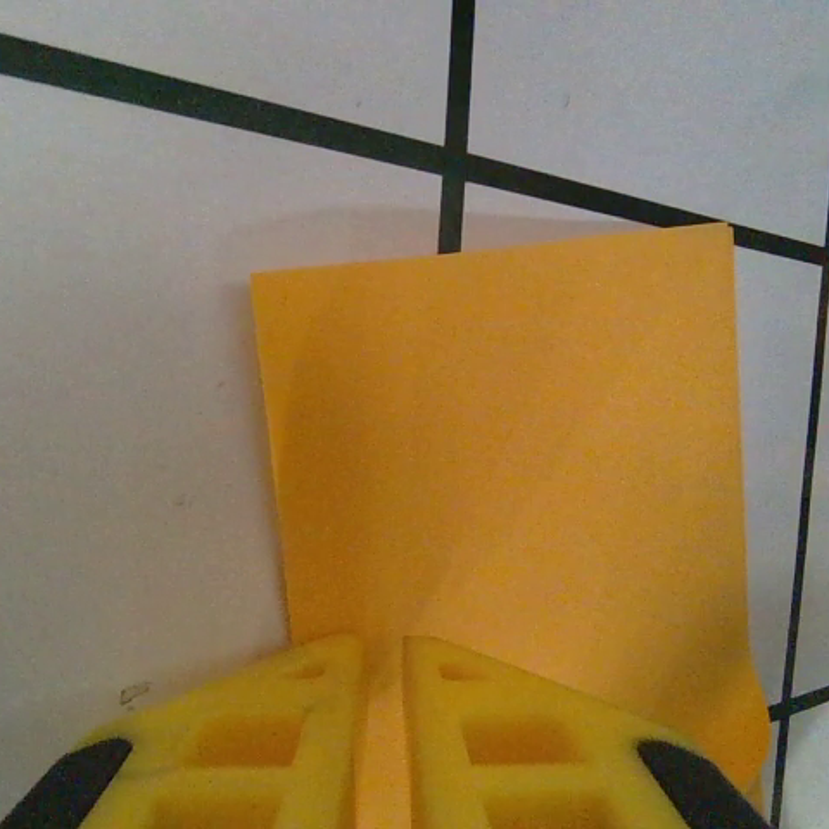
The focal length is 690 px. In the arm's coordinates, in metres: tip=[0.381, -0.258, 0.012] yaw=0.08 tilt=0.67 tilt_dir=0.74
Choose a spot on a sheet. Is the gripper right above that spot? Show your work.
Sheet: at (512, 465)
Going straight down, the gripper lands at: (377, 664)
Error right in the picture ≈ 0.022 m
Error up in the picture ≈ 0.026 m
Picture right, in the arm's axes = (cos(yaw), sin(yaw)) = (cos(0.08), sin(0.08)) = (0.997, 0.080)
Picture up, in the arm's axes = (-sin(yaw), cos(yaw)) = (-0.080, 0.997)
Move = error right × picture right + error up × picture up = 0.022 × (0.997, 0.080) + 0.026 × (-0.080, 0.997) = (0.020, 0.028) m
New position = tip + move = (0.381, -0.258) + (0.020, 0.028) = (0.401, -0.230) m
Length of the move = √(0.020² + 0.028²) = 0.034 m
Lined up (within 0.02 m)? 0.034 ≥ 0.02, so no
